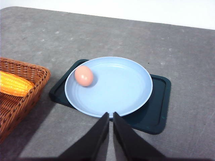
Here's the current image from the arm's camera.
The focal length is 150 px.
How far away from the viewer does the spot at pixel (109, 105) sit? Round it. 0.33 metres.
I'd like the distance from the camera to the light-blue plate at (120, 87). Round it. 0.37 metres.
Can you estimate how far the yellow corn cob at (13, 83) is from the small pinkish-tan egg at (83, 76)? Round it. 0.15 metres.
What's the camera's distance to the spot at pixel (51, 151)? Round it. 0.27 metres.
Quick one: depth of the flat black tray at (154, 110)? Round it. 0.33 metres.
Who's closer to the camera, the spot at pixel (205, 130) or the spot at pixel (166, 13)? The spot at pixel (205, 130).
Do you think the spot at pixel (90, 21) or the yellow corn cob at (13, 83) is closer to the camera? The yellow corn cob at (13, 83).
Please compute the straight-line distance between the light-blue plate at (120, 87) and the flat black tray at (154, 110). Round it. 0.10 metres.
